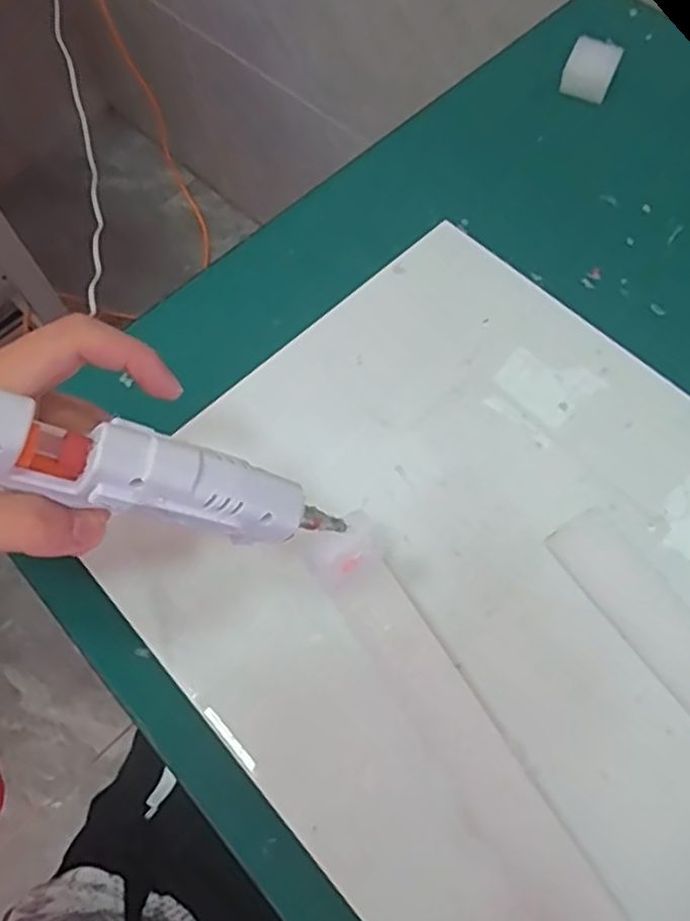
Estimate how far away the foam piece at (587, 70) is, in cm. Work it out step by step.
Opposite edges: (602, 40), (577, 99)
Physical size: about 4.5 cm
Apparent size = sqrt((602 - 577)^2 + (99 - 40)^2) = 64 px
Focal length: about 700 px
Distance = focal length * physical size / apparent size = 700 * 4.5 / 64 = 49.2 cm
